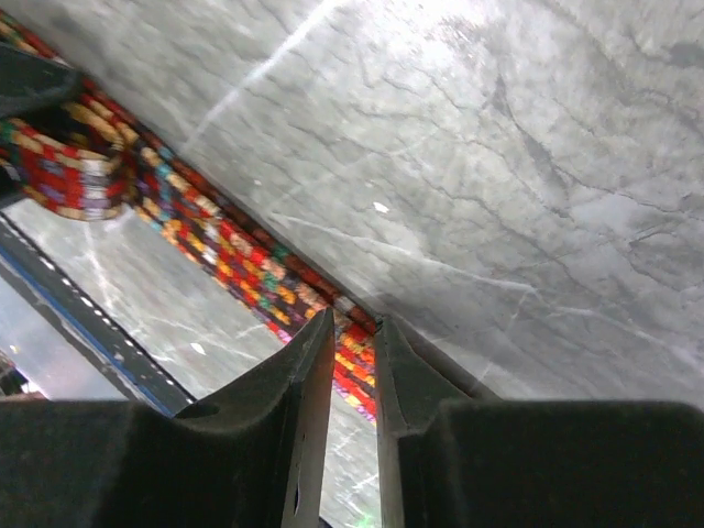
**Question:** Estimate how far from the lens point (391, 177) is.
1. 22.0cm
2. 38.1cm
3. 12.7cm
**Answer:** 3

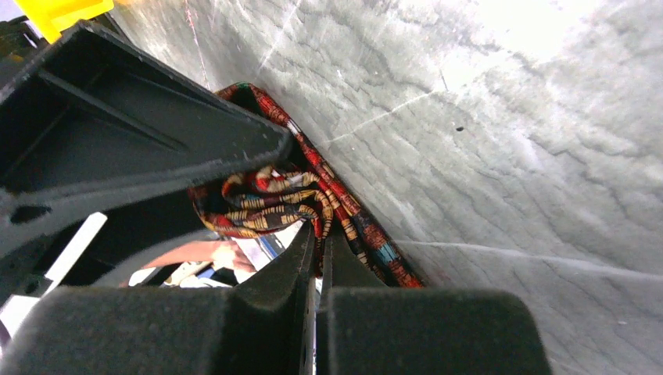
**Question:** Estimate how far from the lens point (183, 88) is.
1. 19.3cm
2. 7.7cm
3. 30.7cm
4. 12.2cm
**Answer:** 4

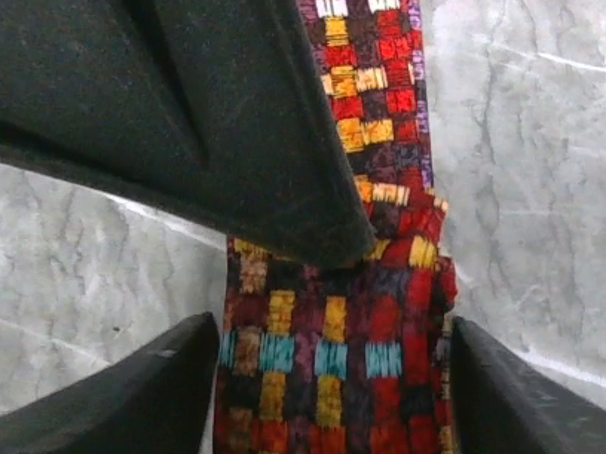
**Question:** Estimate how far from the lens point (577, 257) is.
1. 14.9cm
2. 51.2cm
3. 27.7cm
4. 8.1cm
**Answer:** 1

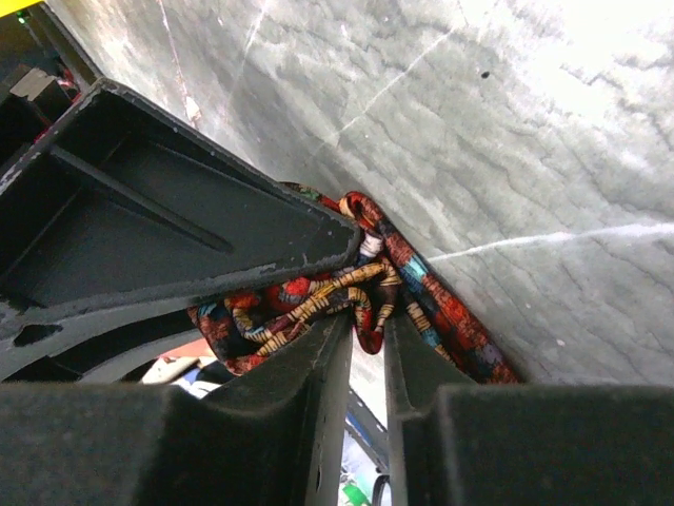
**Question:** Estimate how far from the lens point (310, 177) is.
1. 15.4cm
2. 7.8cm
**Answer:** 1

